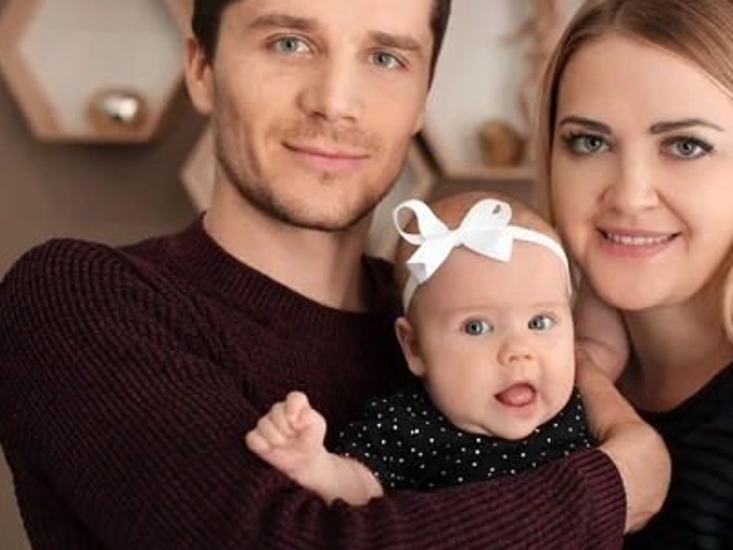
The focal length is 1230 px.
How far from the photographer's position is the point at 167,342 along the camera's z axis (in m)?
1.52

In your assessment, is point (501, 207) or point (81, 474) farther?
point (501, 207)

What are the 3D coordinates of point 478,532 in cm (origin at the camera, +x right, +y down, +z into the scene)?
(12, 28, 133)

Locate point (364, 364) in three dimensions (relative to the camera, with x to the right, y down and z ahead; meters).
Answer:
(0.00, 0.13, 1.80)

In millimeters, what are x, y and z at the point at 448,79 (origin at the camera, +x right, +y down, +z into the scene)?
(202, -480, 3020)

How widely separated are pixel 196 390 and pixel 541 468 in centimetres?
41

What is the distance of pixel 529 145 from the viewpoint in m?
2.98

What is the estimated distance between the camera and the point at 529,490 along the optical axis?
140 centimetres

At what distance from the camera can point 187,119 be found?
3.17 meters

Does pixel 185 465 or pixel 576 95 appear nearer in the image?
pixel 185 465

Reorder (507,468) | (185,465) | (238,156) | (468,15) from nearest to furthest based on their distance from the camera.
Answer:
1. (185,465)
2. (507,468)
3. (238,156)
4. (468,15)

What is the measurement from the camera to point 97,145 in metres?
3.20

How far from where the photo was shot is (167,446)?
4.38ft

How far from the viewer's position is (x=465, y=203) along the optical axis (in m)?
1.74

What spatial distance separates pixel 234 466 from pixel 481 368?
0.41 metres

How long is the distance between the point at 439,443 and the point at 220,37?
28.5 inches

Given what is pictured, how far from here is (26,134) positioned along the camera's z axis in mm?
3218

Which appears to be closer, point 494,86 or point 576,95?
point 576,95

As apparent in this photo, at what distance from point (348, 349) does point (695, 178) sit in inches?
21.7

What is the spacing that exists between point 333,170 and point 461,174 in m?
1.15

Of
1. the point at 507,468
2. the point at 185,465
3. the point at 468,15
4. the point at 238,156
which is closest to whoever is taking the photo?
the point at 185,465

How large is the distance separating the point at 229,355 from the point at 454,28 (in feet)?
5.23

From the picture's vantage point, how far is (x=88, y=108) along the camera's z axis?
3122mm
